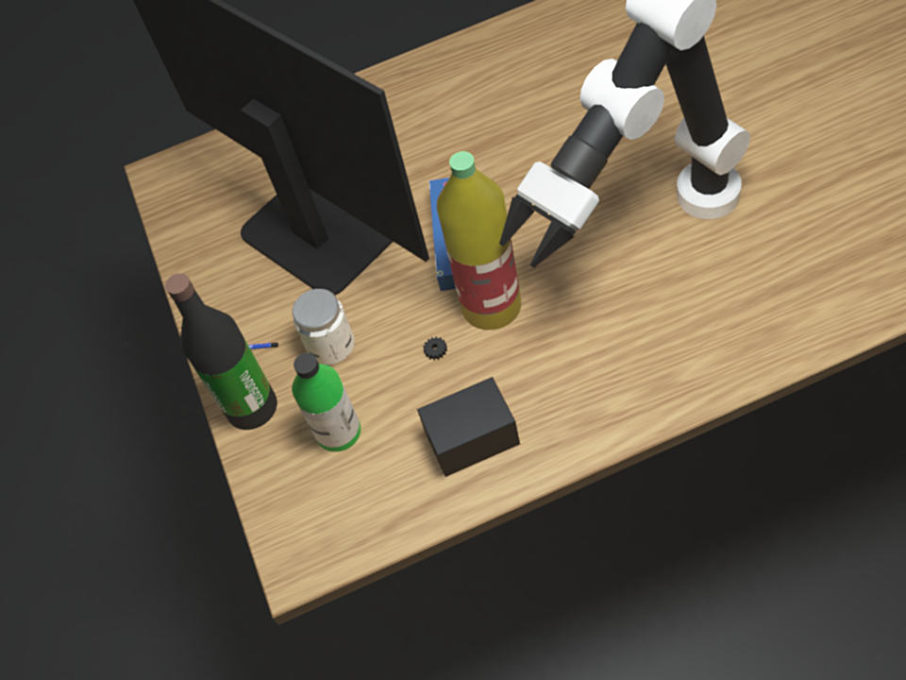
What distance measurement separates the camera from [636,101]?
133.6 cm

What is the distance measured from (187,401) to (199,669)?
615mm

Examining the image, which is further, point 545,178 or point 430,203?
point 430,203

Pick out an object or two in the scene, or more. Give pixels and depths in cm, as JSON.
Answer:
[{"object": "bottle", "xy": [222, 358], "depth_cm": 141.5}, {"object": "gear", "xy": [436, 351], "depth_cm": 157.5}]

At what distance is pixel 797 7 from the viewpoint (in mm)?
1855

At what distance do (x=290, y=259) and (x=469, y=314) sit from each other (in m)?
0.31

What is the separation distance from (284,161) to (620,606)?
3.564 ft

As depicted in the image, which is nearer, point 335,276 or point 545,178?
point 545,178

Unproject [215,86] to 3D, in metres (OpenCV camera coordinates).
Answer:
(-0.338, -0.361, 1.588)

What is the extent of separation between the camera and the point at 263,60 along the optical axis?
55.47 inches

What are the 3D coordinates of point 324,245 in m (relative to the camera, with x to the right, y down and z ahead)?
(-0.198, -0.146, 1.713)

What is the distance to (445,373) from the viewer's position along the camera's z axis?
1.57 meters

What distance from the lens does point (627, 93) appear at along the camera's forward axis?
1.34 metres

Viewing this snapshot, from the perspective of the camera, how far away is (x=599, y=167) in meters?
1.38

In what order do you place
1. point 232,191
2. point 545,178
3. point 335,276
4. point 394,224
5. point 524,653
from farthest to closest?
1. point 524,653
2. point 232,191
3. point 335,276
4. point 394,224
5. point 545,178

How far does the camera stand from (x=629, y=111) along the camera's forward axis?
1339 mm

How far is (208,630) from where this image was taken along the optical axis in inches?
86.70

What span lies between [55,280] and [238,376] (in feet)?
4.89
